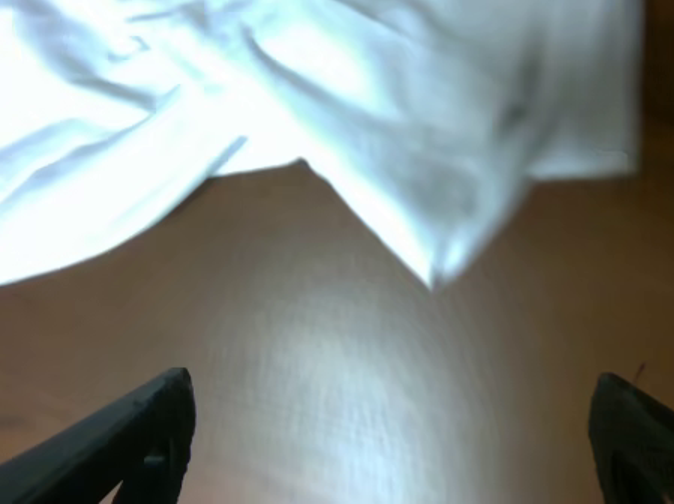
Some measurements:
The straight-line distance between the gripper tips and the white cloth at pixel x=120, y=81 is 20.3 cm.
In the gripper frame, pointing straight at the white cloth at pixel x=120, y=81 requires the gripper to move up.
